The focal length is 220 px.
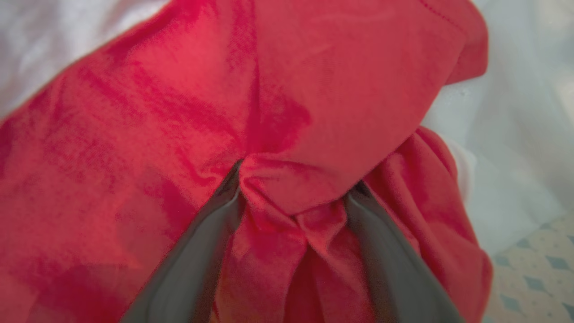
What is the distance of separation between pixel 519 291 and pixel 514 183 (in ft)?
0.16

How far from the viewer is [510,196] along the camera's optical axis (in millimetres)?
101

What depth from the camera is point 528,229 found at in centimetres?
9.6

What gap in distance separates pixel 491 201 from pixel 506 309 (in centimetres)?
4.7

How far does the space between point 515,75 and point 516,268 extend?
86 millimetres

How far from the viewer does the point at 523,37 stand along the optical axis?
92 millimetres

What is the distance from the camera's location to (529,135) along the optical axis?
0.09 meters

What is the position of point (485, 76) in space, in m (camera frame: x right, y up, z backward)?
(0.093, 0.036, -0.099)

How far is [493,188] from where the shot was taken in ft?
0.34

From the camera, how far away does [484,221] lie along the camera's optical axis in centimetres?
10.3

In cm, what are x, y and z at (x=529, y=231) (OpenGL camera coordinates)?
(11.2, -3.6, -9.5)

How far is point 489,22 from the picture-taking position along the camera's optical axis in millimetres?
95

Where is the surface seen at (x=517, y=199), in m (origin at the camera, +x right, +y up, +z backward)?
(0.110, -0.022, -0.100)

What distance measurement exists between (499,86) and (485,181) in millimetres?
45

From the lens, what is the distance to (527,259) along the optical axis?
0.09m

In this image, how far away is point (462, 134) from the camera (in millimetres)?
106

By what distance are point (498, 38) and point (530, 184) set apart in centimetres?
6.9

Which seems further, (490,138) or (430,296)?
(490,138)
